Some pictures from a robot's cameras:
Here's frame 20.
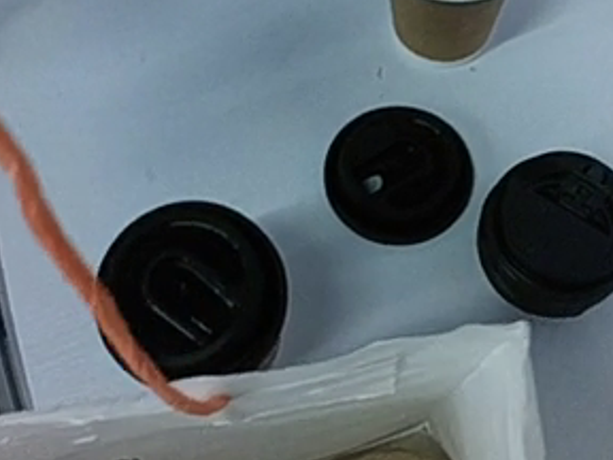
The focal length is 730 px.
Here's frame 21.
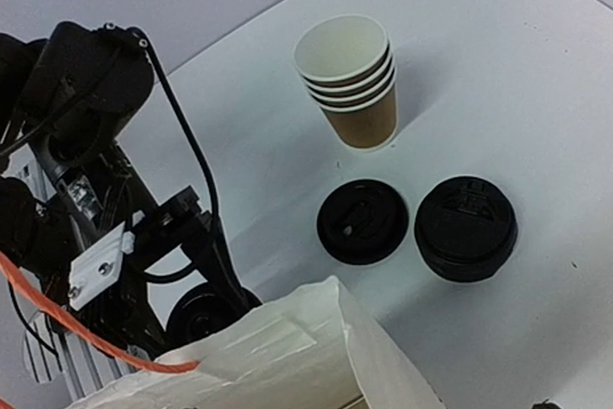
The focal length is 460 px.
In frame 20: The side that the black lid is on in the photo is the right.
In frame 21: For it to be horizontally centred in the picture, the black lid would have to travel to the left.
